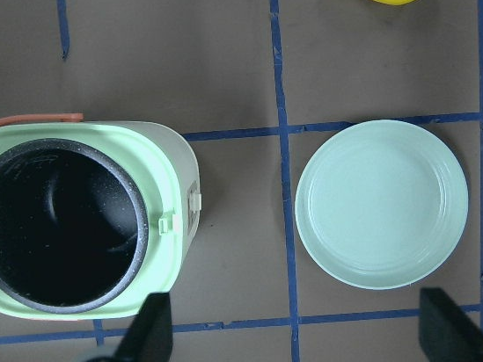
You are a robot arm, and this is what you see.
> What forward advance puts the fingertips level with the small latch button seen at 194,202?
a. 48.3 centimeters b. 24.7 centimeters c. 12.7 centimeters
b
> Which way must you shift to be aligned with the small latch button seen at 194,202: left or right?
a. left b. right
a
